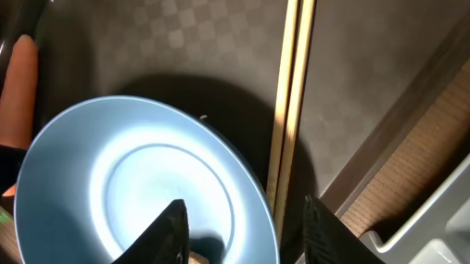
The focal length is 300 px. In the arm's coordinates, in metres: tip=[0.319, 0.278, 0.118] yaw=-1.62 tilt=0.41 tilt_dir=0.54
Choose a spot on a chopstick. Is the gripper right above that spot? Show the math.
Chopstick: pixel (292, 123)
Where the gripper would land: (290, 148)
Error right in the picture ≈ 0.001 m
Error up in the picture ≈ 0.017 m
Picture right, in the arm's axes = (cos(yaw), sin(yaw)) = (cos(-1.62), sin(-1.62)) = (-0.049, -0.999)
Picture up, in the arm's axes = (-sin(yaw), cos(yaw)) = (0.999, -0.049)
Move = error right * picture right + error up * picture up = 0.001 * (-0.049, -0.999) + 0.017 * (0.999, -0.049) = (0.017, -0.002) m
New position = tip + move = (0.319, 0.278) + (0.017, -0.002) = (0.336, 0.276) m
Distance to move = sqrt(0.017^2 + (-0.002)^2) = 0.017 m
Lined up (within 0.02 m)? 0.017 < 0.02, so yes
